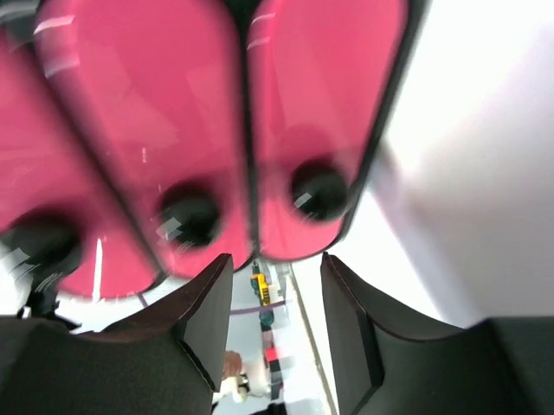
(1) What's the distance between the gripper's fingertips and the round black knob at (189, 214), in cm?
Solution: 4.2 centimetres.
